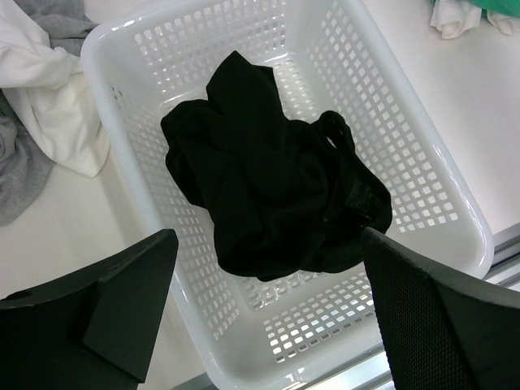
Question: How big is the sideways gap from the hand to the white garment at column 453, row 16, and which way?
[A] left 0.231 metres [B] right 0.231 metres
Answer: [B]

Question: Forward distance along the tool axis, fingertips to the white basket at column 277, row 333?
[A] 0.011 metres [B] 0.040 metres [C] 0.021 metres
Answer: [A]

Question: What distance along the pointing axis separates the jaws from the black garment at column 289, row 198?
[A] 0.282 metres [B] 0.489 metres [C] 0.094 metres [D] 0.163 metres
Answer: [C]

Question: Depth of the white garment at column 453, row 16 from the viewer?
[A] 0.242 metres [B] 0.625 metres [C] 0.389 metres
Answer: [C]

Question: For this frame, decide whether the end effector is aligned with the black garment at column 289, row 198 to within 0.04 metres.
[A] No [B] Yes
Answer: [A]

